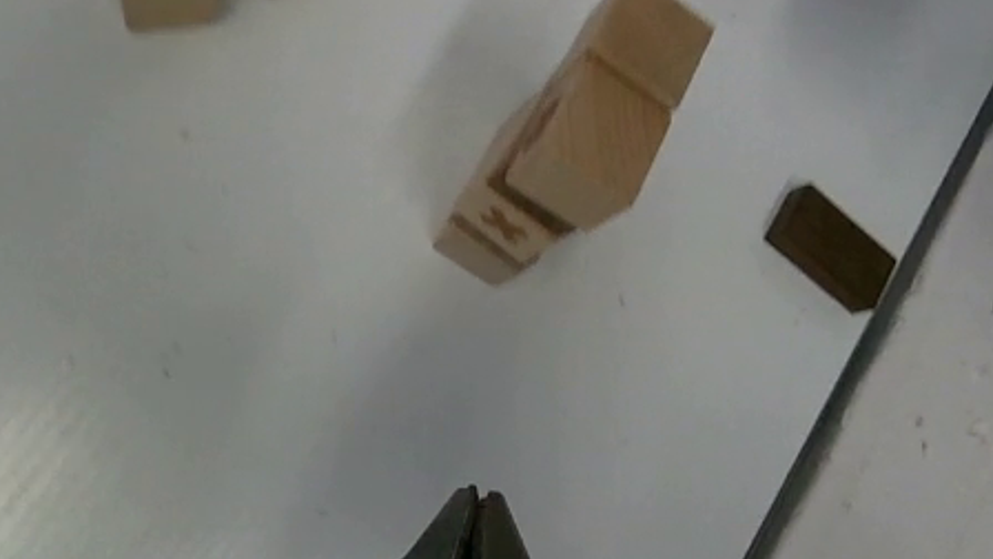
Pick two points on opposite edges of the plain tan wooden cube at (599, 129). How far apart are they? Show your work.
Real span ≈ 4.1 cm
Edge pixels: (553, 215), (625, 82)
Span in pixels = sqrt((625 - 553)^2 + (215 - 82)^2) = 151 px
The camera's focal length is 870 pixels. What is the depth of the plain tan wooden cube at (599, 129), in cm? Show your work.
Depth = focal length * real span / span in pixels = 870 * 4.1 / 151 = 23.6 cm
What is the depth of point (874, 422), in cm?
40.1
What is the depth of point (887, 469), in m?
0.402
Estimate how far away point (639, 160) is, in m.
0.233
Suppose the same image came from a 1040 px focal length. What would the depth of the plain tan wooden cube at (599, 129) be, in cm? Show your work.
Depth = focal length * real span / span in pixels = 1040 * 4.1 / 151 = 28.2 cm
